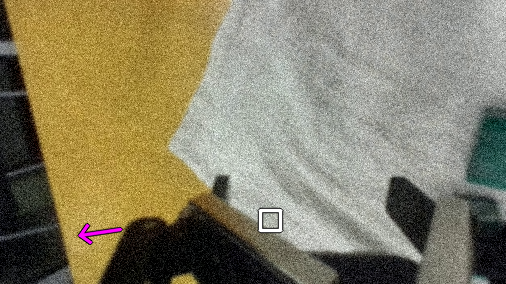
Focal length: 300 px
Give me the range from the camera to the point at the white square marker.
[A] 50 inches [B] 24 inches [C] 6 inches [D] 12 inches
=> D
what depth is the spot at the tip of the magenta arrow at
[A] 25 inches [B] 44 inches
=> A
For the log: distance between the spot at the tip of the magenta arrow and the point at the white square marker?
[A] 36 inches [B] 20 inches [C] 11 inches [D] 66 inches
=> B
